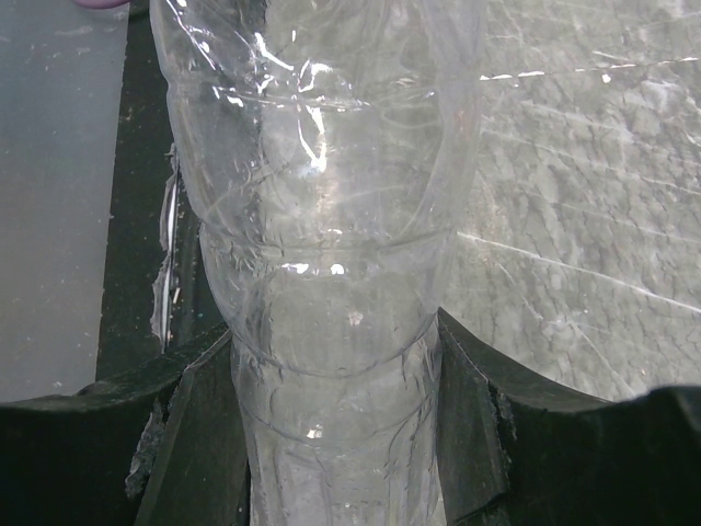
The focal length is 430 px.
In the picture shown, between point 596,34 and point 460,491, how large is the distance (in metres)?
0.34

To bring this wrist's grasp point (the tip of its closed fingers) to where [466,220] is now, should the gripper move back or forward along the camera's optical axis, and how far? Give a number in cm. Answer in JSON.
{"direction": "forward", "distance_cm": 14.6}

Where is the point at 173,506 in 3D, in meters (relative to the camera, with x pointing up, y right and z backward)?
(-0.045, -0.034, -0.078)

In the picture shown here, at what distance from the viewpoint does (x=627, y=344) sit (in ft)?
0.87

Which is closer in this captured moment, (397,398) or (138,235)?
(397,398)

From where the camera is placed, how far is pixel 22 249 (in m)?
0.34

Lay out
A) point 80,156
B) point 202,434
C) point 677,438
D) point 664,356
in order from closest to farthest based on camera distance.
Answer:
1. point 677,438
2. point 202,434
3. point 664,356
4. point 80,156

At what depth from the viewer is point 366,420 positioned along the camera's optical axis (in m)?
0.09

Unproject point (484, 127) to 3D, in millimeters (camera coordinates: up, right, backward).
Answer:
(95, 90, -306)

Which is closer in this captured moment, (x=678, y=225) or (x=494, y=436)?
(x=494, y=436)

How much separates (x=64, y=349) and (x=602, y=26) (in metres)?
0.46

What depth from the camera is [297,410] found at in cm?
9.1

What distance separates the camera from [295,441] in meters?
0.09

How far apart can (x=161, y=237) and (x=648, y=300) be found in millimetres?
336

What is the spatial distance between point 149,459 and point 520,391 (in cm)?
6.2

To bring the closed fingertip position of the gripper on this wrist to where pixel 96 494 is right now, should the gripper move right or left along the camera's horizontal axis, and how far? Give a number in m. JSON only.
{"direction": "left", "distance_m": 0.031}

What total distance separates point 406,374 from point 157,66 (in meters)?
0.36

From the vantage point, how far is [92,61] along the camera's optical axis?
1.192 feet

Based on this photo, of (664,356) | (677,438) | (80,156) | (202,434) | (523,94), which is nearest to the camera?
(677,438)

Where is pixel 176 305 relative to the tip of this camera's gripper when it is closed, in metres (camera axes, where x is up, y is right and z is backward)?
(-0.013, -0.126, -0.160)

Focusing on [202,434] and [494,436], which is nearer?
[494,436]

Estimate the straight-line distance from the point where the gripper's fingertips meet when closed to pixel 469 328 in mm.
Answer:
155

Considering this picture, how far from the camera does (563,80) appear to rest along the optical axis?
30.5 centimetres

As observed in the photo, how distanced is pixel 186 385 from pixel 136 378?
11 millimetres

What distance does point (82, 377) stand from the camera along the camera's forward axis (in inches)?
12.12

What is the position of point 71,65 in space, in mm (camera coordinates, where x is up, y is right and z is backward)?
(168, -247, -366)

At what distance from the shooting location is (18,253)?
337mm
